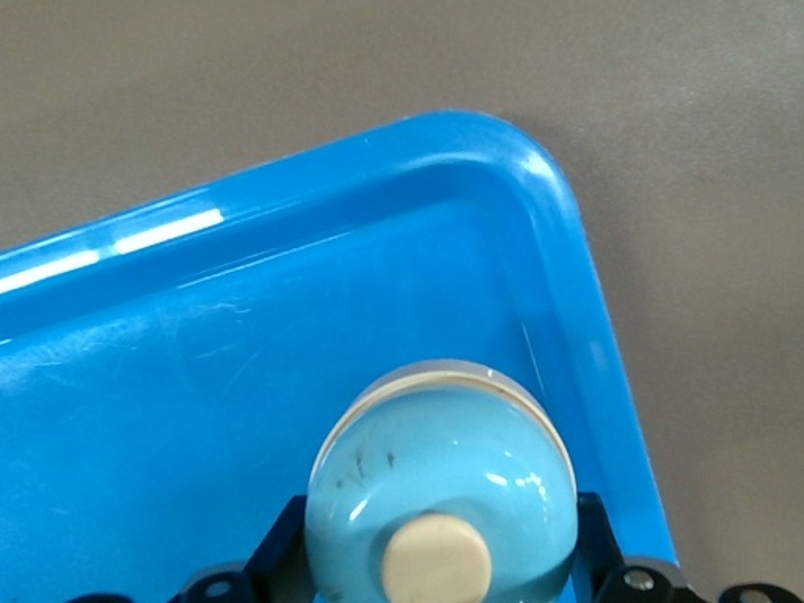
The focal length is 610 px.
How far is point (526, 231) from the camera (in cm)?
17.8
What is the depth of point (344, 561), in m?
0.121
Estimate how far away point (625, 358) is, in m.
0.209
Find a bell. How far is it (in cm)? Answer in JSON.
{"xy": [442, 522], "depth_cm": 11.4}
